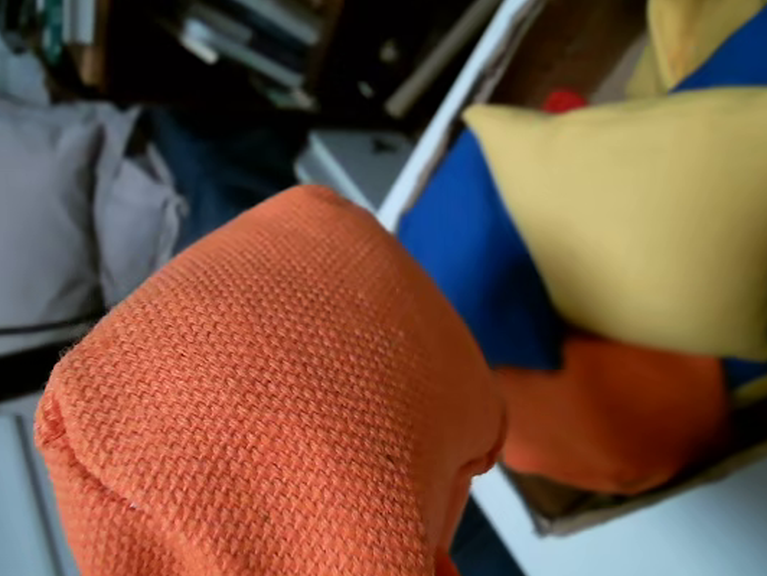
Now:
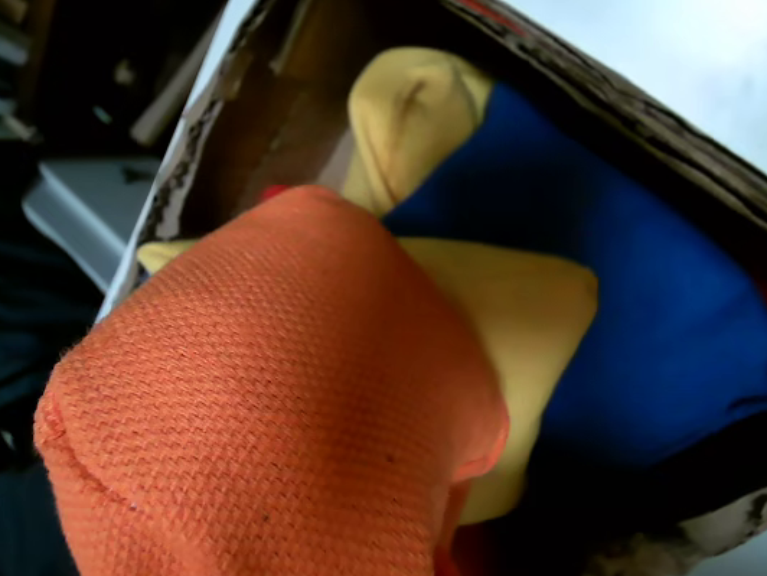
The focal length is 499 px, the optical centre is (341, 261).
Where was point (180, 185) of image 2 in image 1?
[493, 75]
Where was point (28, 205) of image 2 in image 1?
[298, 166]
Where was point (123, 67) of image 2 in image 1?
[389, 45]
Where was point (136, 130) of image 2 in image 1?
[390, 104]
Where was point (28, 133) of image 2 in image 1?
[309, 103]
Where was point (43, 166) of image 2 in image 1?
[313, 134]
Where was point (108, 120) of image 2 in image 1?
[370, 94]
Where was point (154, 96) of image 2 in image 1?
[412, 72]
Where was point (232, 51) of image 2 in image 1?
out of view
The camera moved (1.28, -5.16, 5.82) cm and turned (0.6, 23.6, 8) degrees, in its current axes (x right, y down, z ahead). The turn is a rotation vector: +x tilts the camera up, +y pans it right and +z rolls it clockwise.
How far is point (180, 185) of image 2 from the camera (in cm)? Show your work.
Match in image 1: (493, 75)
Lens distortion: small
Corrected for the turn = (493, 75) rotated by (-0.6, -23.6, -8) degrees = (257, 81)
Parallax in y = 81 − 185 = -104 px
Pixels from centre = 81 − 261 = -180 px
Depth = (focal length × move down − pixels from centre × move ahead) ÷ parallax = (499 × (-5.16) − (-180) × 5.82) ÷ (-104) = (-2574.84 − (-1047.6)) ÷ (-104) = -1527.24 ÷ (-104) = 14.7 cm
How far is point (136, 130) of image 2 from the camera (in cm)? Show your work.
Match in image 1: (390, 104)
Lens distortion: small
Corrected for the turn = (390, 104) rotated by (-0.6, -23.6, -8) degrees = (156, 111)
Parallax in x = 156 − 136 = 20 px
Pixels from centre = 156 − 341 = -185 px
Depth = (focal length × move right − pixels from centre × move ahead) ÷ parallax = (499 × 1.28 − (-185) × 5.82) ÷ 20 = (638.72 − (-1076.7)) ÷ 20 = 1715.42 ÷ 20 = 85.8 cm
